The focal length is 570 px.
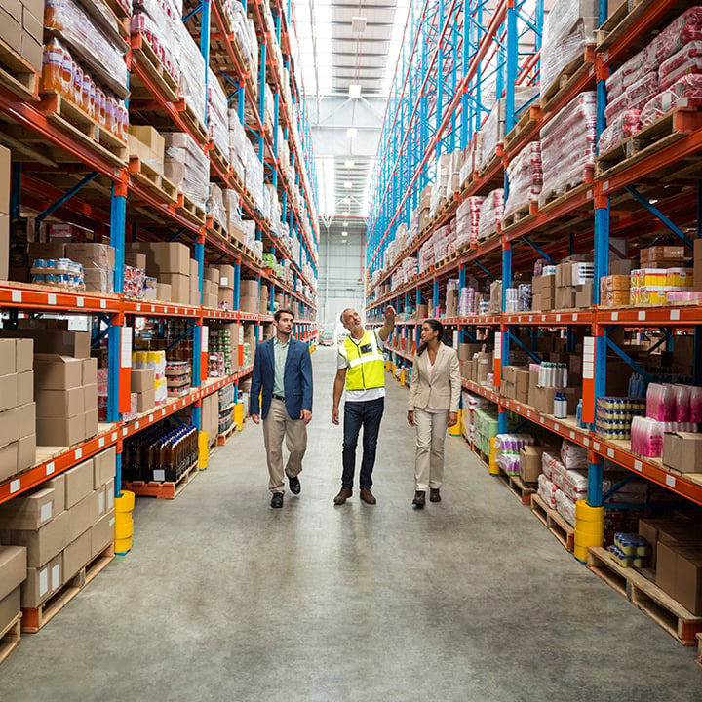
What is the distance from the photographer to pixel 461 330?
959cm

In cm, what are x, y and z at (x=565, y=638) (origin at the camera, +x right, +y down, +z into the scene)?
(123, 164, 325)

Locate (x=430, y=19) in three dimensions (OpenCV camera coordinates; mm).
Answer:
(2000, -8331, 14312)

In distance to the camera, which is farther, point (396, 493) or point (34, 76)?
point (396, 493)

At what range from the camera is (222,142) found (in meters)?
7.33

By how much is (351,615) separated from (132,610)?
4.41 ft

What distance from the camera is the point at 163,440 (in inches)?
233

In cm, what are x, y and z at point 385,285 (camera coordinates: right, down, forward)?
(146, -277, 2395)

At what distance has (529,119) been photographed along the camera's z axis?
5.86 m

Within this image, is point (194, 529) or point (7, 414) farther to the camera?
point (194, 529)

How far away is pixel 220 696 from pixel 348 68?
26.4 meters

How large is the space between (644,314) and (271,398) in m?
3.33

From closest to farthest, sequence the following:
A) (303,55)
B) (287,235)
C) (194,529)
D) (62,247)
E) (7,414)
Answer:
1. (7,414)
2. (62,247)
3. (194,529)
4. (287,235)
5. (303,55)

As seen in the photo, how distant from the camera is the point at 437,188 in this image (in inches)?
432

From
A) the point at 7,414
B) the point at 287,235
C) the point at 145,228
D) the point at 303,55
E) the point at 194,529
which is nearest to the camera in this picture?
the point at 7,414

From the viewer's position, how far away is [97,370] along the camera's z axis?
410 cm

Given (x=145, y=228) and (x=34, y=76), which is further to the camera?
(x=145, y=228)

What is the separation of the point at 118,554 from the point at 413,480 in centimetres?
341

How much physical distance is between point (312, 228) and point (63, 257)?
26.4 metres

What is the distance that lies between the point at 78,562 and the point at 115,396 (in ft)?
4.07

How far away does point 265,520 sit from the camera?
5148 mm

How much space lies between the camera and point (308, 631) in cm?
327

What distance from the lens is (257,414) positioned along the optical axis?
18.5 ft
